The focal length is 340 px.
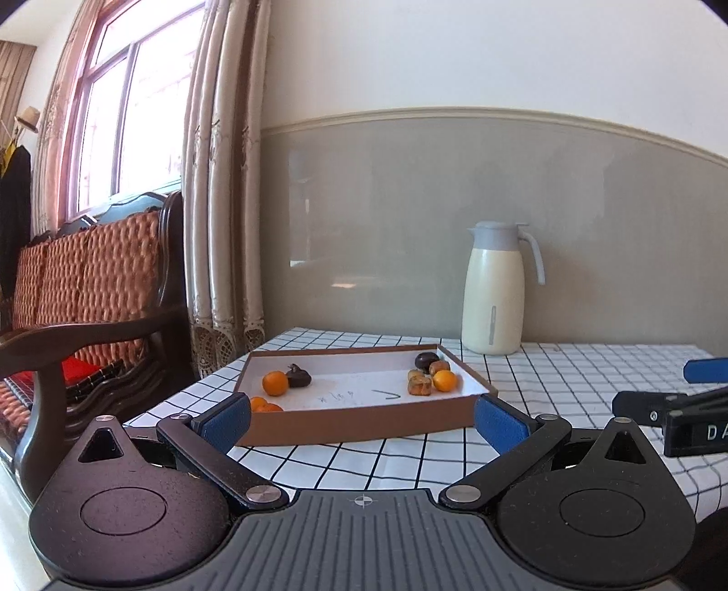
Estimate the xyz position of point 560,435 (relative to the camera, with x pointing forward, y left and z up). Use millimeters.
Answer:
(79, -55, -34)

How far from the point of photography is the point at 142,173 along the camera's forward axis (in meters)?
1.18

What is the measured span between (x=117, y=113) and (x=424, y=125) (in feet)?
4.82

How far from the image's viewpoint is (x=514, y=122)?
2.242ft

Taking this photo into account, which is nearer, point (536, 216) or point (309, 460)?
point (309, 460)

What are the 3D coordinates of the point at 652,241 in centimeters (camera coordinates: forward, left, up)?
(63.2, -75.2, 19.0)

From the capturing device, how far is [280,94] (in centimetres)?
82.4

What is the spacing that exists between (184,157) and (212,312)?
1.463 ft

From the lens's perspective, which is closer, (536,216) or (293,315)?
(536,216)

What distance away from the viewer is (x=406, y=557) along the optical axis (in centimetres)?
4.5

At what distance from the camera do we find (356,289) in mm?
864

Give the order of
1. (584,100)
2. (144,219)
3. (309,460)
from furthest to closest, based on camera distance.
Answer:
(144,219)
(584,100)
(309,460)

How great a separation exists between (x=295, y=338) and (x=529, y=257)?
1.939 feet

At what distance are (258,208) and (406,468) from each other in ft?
2.40

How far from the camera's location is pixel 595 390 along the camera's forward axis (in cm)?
47.2

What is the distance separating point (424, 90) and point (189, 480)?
926mm

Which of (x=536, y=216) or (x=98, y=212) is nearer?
(x=536, y=216)

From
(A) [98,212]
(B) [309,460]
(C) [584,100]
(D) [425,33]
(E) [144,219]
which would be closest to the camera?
(B) [309,460]

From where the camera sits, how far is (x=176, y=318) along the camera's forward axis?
0.83 metres

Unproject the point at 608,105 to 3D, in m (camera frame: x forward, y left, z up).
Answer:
(0.599, -0.651, 0.555)

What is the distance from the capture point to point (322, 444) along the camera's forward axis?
376 mm

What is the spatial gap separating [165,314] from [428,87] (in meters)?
0.90

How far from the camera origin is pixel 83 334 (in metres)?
0.52
